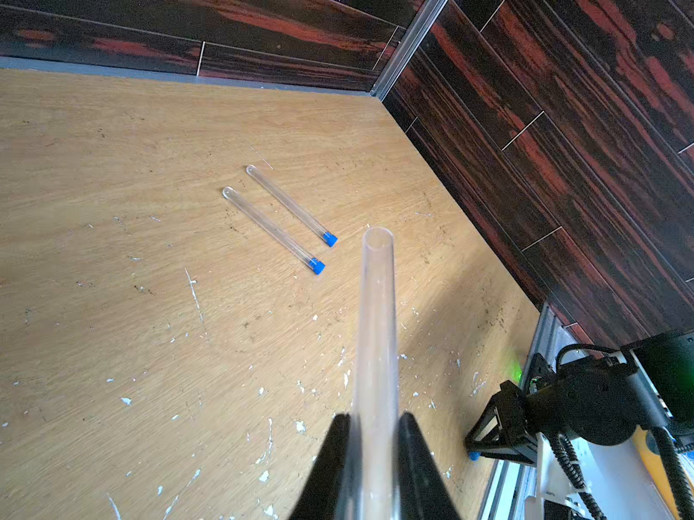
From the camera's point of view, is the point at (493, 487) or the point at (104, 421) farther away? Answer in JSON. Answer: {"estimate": "point at (493, 487)"}
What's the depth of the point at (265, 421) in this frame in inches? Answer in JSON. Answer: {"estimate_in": 11.5}
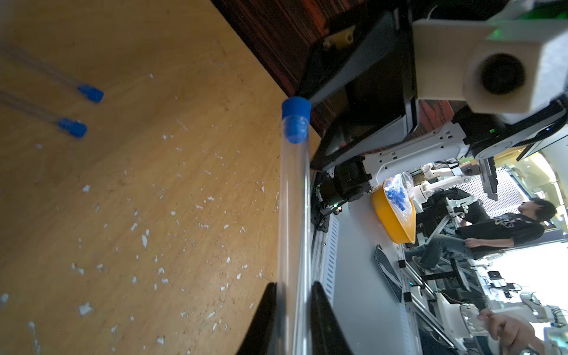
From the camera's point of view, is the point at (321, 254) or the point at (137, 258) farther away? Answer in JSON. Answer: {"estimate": "point at (321, 254)"}
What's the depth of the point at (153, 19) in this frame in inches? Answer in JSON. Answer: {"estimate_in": 15.4}
